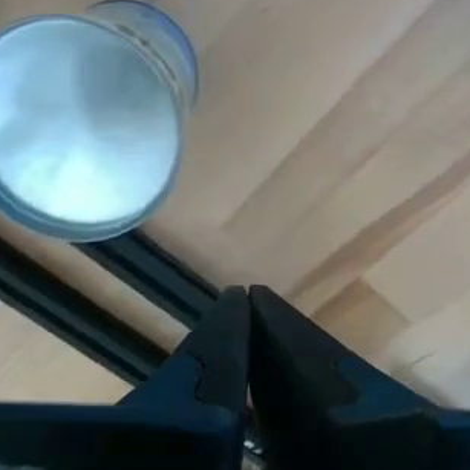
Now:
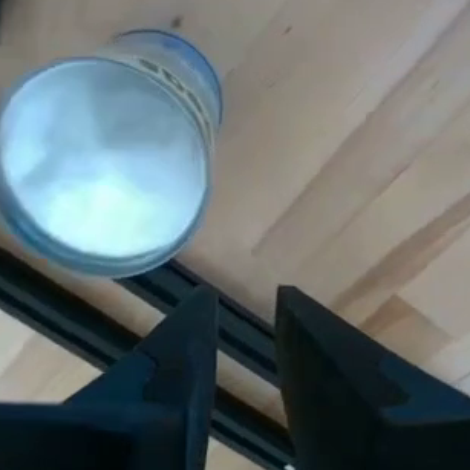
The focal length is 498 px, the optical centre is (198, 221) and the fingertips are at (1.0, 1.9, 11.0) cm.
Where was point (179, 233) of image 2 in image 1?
[147, 202]
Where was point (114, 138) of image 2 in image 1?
[88, 103]
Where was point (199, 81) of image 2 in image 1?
[176, 53]
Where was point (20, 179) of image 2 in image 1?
out of view
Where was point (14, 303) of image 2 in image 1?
out of view
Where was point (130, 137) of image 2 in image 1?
[105, 103]
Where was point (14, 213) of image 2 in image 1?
out of view
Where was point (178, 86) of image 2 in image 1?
[155, 55]
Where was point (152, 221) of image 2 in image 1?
[121, 190]
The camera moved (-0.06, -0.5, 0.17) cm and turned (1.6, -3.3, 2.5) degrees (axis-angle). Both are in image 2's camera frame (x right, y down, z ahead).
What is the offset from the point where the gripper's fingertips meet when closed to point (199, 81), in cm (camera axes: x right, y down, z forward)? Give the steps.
Same point in image 1: (176, 53)
Lens distortion: small
Without the rotation = (176, 53) rotated by (-1.6, 3.3, -2.5) degrees = (198, 69)
Shift in y = 69 - 81 = -12 px
Pixels from centre = 69 - 221 = -152 px
Depth = (focal length * move down - pixels from centre * move ahead) / shift = (498 * (-0.5) - (-152) * 0.17) / (-12) = (-249 - (-25.84)) / (-12) = -223.16 / (-12) = 18.6 cm
Right of the camera = (x - centre x) * depth / focal length = (199 - 198) * 18.6 / 498 = 0.0 cm
Down from the camera = (y - centre y) * depth / focal length = (81 - 221) * 18.6 / 498 = -5.2 cm
Offset = (right, down, depth) - fingertips = (0.0, -5.2, 18.6) - (1.0, 1.9, 11.0) = (-1.0, -7.1, 7.6) cm
Would the fingertips close on that exact spot? no
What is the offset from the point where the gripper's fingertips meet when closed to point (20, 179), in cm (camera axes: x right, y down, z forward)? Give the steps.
Same point in image 1: out of view, so can't triangulate
Depth: about 15.1 cm
Right of the camera = (x - centre x) * depth / focal length = (20 - 198) * 15.1 / 498 = -5.4 cm
Down from the camera = (y - centre y) * depth / focal length = (179 - 221) * 15.1 / 498 = -1.3 cm
Offset = (right, down, depth) - fingertips = (-5.4, -1.3, 15.1) - (1.0, 1.9, 11.0) = (-6.4, -3.2, 4.1) cm
Would the fingertips close on that exact spot? no
